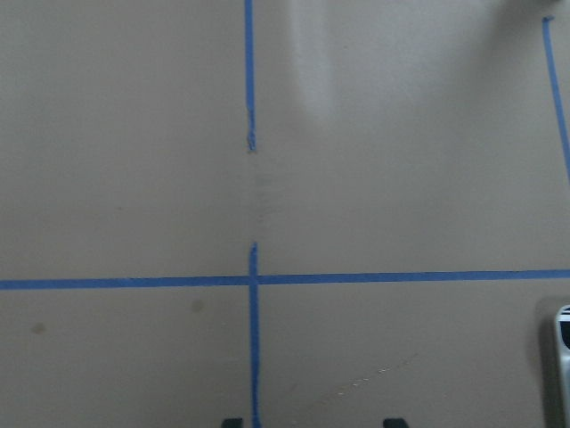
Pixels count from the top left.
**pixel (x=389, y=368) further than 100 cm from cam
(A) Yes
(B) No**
B

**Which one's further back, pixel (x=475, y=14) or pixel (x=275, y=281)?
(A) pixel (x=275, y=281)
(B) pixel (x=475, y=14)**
B

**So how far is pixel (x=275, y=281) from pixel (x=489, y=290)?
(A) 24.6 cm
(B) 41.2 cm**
A

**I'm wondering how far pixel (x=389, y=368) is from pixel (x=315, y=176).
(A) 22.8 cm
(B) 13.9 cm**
A

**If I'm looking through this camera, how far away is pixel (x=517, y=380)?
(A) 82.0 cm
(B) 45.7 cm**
B

